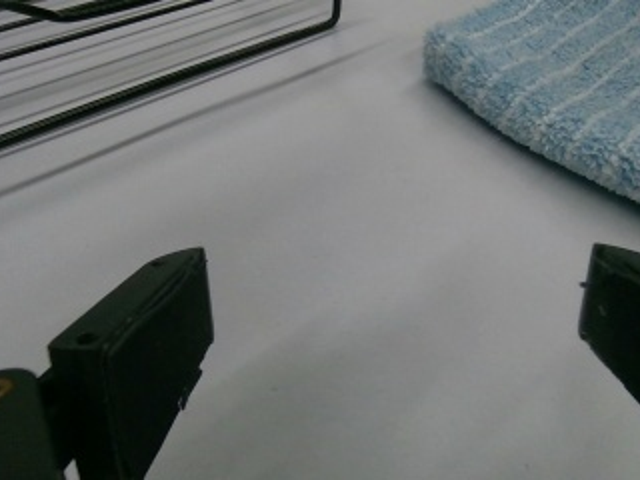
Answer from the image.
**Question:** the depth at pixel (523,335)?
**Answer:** roughly 0.134 m

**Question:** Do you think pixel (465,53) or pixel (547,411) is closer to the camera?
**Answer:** pixel (547,411)

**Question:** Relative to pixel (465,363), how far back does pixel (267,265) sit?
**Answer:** roughly 0.021 m

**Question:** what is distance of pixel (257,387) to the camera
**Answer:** roughly 0.129 m

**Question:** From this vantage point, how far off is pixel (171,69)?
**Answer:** roughly 0.213 m

